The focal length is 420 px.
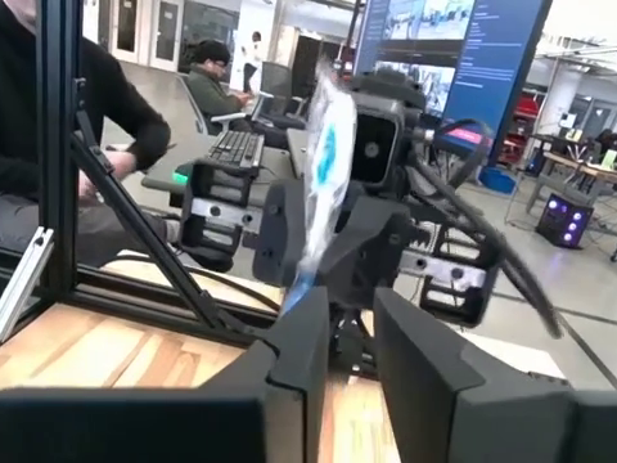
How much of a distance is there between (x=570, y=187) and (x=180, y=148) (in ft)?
15.897

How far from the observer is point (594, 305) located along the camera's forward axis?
3.163m

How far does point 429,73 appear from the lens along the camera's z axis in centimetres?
93.3

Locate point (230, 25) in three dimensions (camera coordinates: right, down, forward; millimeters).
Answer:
(-864, -2290, 4615)

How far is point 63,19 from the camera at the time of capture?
16.99 inches

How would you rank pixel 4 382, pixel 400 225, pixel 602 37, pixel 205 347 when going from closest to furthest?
pixel 400 225, pixel 4 382, pixel 205 347, pixel 602 37

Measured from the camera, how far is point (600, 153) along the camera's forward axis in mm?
4765

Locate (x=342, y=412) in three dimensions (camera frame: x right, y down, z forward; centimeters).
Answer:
(4.0, 21.4, 49.2)

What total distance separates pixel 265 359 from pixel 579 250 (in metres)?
5.249

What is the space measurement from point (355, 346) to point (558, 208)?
465.3 centimetres

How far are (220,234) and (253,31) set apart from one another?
488.8 cm

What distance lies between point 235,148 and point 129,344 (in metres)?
0.734

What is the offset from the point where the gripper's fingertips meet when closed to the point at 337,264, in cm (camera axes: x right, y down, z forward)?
(0.1, -0.6, 5.9)

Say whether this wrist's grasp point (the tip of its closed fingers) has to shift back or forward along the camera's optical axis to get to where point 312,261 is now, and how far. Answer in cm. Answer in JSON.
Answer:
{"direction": "forward", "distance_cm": 3.6}

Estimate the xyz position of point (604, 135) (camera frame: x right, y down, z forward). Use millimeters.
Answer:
(3415, -1104, 4750)

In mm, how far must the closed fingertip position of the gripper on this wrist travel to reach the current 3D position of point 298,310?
24

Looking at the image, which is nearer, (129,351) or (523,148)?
(129,351)

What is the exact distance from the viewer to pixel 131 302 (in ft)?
1.865

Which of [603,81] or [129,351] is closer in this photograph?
[129,351]

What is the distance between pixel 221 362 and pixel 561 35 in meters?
5.693

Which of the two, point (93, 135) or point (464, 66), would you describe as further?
point (464, 66)

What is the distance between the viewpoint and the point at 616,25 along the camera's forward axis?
4507mm

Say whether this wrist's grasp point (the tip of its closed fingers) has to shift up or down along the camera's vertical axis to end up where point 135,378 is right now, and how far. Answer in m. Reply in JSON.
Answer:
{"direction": "down", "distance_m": 0.148}

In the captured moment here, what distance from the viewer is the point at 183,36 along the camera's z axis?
4.757 m

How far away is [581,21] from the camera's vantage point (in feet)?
15.117

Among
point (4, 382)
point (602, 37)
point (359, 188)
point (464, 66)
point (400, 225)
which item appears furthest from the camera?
point (602, 37)

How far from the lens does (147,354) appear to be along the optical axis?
50.8 cm
